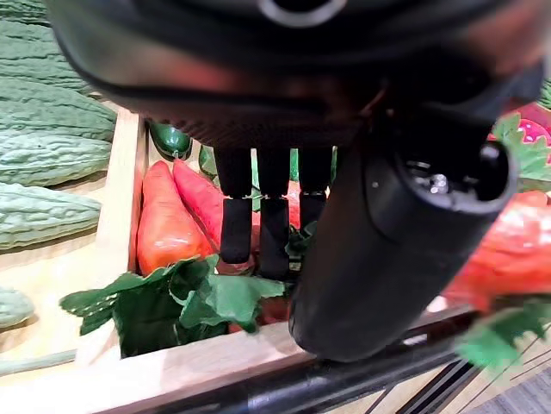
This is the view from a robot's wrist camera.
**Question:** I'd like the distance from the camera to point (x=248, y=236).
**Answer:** 12.3 cm.

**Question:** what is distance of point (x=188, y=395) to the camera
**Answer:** 9.9 cm.

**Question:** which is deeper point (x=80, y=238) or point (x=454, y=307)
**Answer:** Point (x=80, y=238).

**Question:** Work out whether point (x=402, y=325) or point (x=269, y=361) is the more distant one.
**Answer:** Point (x=269, y=361).

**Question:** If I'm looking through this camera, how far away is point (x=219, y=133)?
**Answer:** 7.4 cm.

